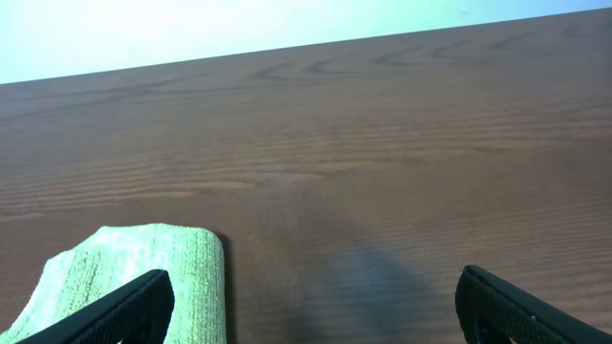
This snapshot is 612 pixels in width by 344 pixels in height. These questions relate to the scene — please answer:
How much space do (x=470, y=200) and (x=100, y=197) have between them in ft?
1.234

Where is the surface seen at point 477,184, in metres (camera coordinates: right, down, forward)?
(0.164, 0.012, 0.299)

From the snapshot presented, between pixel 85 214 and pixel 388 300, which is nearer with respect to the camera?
pixel 388 300

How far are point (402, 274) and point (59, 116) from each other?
0.531 m

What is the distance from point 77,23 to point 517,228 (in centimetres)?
69.3

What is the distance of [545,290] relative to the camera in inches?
8.74

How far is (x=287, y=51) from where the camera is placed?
569 millimetres

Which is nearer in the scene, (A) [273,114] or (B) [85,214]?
(B) [85,214]

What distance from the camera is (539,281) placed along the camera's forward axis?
0.744ft

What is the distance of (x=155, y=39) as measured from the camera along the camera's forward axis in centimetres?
55.2

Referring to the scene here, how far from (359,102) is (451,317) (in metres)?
0.289

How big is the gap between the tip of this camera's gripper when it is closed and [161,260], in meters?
0.166

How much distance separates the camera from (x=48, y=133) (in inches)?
17.04

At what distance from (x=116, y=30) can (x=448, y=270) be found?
622mm

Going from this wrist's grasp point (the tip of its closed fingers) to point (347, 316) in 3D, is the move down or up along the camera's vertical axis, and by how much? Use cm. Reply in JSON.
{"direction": "down", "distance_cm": 6.9}

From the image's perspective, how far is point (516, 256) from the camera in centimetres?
24.3

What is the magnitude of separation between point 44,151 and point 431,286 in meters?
0.484

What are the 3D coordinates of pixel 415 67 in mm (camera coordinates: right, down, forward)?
(167, -165, 484)

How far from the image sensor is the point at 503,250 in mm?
247

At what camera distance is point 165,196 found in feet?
1.062

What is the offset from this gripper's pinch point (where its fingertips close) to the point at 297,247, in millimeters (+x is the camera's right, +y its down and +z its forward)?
(-8, 31, 171)

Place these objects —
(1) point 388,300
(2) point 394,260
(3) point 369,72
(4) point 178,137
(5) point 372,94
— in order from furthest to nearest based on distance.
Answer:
(3) point 369,72 > (5) point 372,94 > (4) point 178,137 > (2) point 394,260 > (1) point 388,300

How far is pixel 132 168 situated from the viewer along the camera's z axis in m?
0.361

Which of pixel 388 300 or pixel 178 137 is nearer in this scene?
pixel 388 300

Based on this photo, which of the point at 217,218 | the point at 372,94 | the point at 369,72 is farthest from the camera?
the point at 369,72

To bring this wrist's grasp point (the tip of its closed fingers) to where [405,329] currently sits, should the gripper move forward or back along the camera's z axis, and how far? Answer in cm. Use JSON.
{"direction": "forward", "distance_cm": 11.6}

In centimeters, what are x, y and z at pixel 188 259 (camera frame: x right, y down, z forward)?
(-8.5, 6.1, 21.9)
